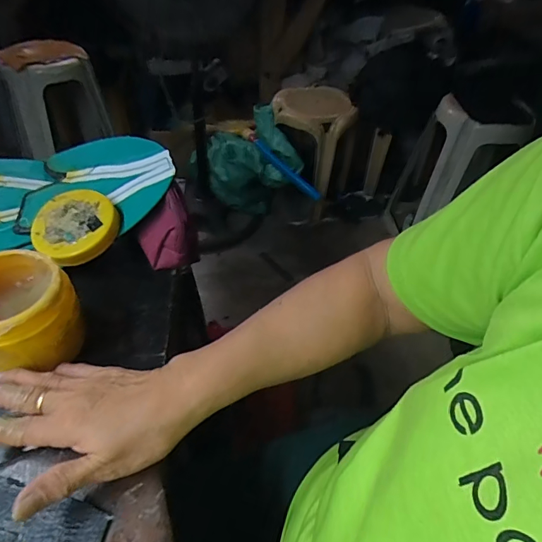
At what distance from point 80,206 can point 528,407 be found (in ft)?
1.498

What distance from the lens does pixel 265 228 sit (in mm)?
1772

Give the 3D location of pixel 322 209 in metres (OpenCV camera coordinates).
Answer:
(0.218, -0.261, 1.774)

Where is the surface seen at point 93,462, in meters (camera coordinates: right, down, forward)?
(-0.119, 0.129, 0.282)

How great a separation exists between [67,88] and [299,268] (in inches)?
45.99

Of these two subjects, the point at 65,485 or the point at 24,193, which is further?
the point at 24,193

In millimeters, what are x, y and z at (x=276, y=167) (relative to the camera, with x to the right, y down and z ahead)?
(20, -378, 1523)

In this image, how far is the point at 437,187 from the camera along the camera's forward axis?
1.287 metres

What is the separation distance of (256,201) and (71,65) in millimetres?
846

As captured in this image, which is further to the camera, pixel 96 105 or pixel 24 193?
pixel 96 105

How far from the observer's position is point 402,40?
5.079 feet

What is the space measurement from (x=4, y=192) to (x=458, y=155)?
1.147 metres

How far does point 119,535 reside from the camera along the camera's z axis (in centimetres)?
28.7

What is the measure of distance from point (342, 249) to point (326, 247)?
2.54 inches

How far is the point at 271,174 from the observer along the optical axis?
155.3 centimetres

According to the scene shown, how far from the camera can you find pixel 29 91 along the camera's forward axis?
142.8 centimetres

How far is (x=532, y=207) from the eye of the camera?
0.659 ft

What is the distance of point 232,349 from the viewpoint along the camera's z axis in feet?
1.081

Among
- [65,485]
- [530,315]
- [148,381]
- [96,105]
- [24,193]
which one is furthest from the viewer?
[96,105]

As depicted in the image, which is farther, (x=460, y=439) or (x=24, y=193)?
(x=24, y=193)

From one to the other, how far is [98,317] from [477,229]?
0.370 meters

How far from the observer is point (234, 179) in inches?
62.79

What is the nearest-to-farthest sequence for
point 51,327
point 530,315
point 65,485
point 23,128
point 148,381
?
point 530,315
point 65,485
point 148,381
point 51,327
point 23,128
